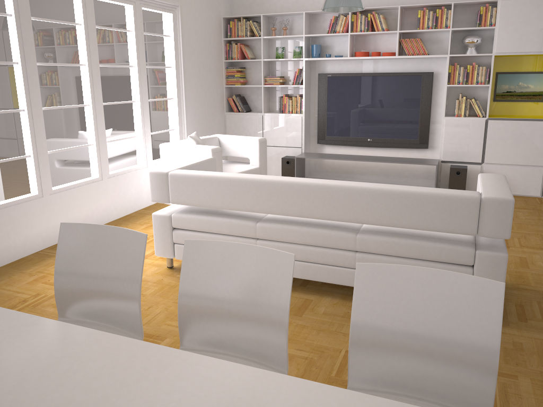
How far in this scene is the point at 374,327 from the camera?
162 cm

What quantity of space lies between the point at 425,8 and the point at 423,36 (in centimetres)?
40

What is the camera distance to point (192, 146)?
517 cm

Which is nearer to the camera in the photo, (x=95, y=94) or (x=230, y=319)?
(x=230, y=319)

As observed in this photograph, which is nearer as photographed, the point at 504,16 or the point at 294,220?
the point at 294,220

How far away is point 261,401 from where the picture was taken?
1.25 m

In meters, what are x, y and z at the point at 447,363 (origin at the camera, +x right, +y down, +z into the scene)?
(0.58, 0.56, 1.55)

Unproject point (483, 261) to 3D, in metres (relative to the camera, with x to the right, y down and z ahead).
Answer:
(1.32, 0.42, 2.93)

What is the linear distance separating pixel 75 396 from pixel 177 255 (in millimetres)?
2556

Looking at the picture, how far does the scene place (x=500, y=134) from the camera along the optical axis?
6.17 meters

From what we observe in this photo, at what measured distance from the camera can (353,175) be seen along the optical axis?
7.34 metres

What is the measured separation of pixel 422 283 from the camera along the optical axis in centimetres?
160

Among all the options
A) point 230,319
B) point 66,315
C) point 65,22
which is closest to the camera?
point 230,319

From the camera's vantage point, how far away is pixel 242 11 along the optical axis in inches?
296

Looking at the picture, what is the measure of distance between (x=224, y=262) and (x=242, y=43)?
6123 mm

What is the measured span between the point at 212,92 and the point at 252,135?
92 cm

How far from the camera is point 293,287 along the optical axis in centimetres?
360

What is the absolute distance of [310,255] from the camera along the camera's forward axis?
3.38 m

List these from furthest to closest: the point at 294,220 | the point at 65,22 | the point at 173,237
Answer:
the point at 65,22 > the point at 173,237 > the point at 294,220

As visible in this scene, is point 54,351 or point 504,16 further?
point 504,16

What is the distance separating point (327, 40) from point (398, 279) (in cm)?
600

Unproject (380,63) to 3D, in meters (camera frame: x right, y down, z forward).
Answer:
(1.58, -1.88, 6.82)

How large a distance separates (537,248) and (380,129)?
122 inches
